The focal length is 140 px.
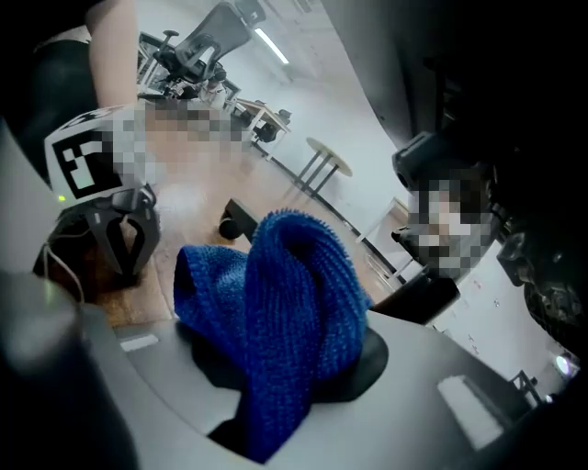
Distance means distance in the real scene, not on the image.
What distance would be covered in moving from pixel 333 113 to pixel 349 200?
1.867m

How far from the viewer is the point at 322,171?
2.419m

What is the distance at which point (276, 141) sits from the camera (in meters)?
2.726

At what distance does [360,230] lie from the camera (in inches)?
93.32

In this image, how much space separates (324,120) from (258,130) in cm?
142.0

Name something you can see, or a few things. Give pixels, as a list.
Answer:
- cloth [294,294]

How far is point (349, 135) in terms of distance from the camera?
2239mm

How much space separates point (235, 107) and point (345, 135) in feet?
8.304

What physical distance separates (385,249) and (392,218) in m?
0.546

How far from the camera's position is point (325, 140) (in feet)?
7.903

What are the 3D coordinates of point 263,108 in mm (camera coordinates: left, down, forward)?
(471, -1967, 1773)

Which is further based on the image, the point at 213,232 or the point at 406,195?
the point at 406,195

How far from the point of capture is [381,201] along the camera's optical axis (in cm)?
218.9

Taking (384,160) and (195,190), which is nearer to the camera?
(195,190)

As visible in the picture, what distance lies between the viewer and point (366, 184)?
2.253 meters

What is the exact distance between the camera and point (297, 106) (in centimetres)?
249.5

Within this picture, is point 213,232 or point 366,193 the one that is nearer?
point 213,232

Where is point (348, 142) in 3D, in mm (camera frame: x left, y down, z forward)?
(-1064, -1677, 2265)
